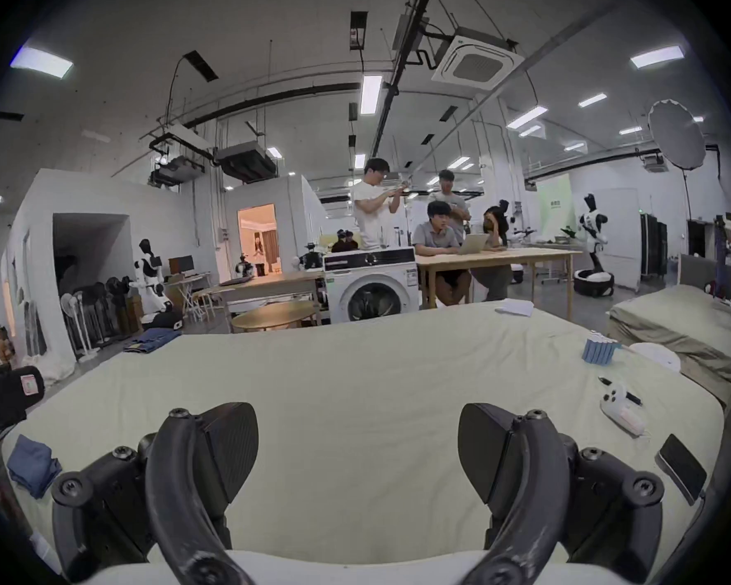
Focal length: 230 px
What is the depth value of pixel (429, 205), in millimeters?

2184 millimeters

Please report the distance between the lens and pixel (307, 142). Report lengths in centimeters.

734 centimeters

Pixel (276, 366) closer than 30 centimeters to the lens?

nope

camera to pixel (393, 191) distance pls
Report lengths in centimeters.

202 centimeters

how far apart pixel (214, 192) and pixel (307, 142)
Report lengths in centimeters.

415 centimeters

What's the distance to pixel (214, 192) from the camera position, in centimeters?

501 centimeters

